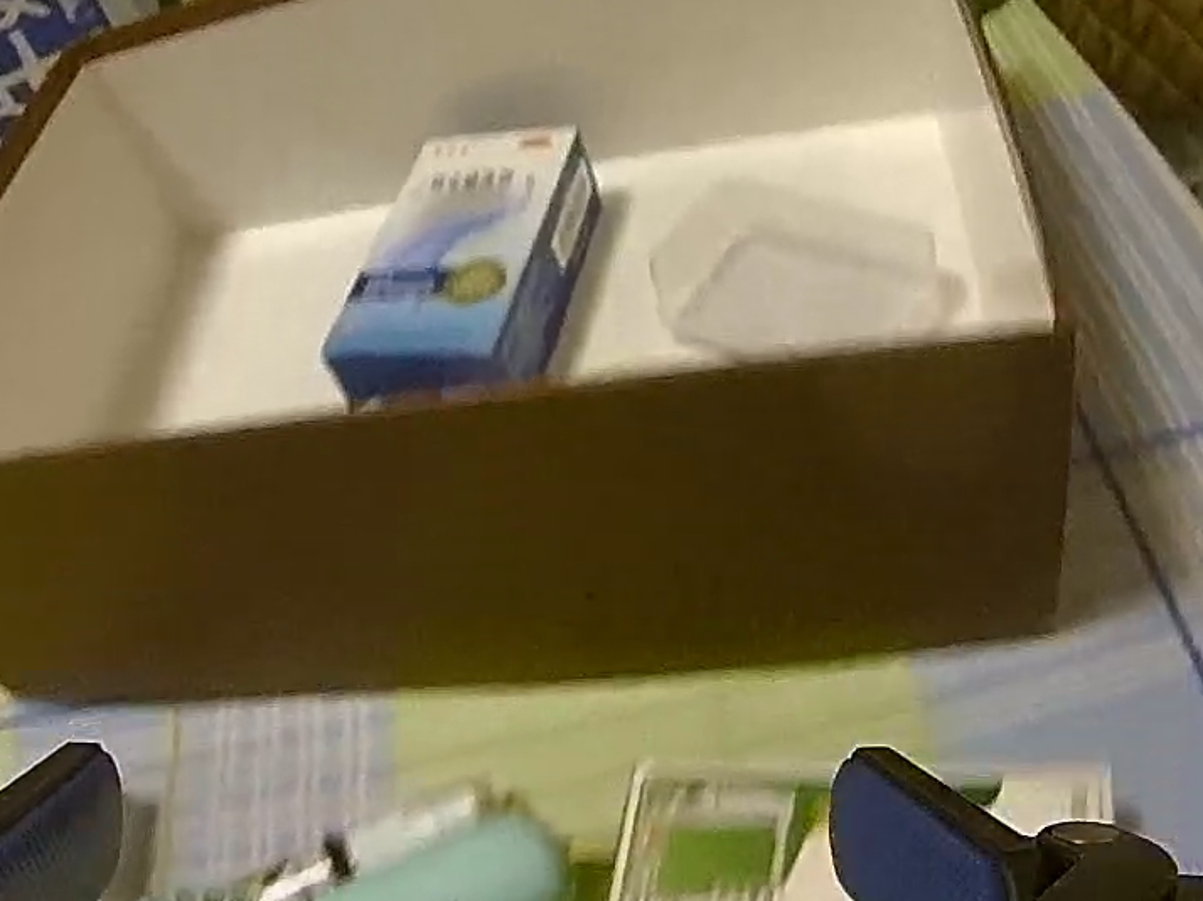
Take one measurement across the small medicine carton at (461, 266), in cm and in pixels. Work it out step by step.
True size ≈ 7.4 cm
Endpoints: (382, 229), (563, 314)
Size in pixels = sqrt((563 - 382)^2 + (314 - 229)^2) = 200 px
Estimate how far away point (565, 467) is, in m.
0.281
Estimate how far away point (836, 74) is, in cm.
45.8
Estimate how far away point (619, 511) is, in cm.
29.1
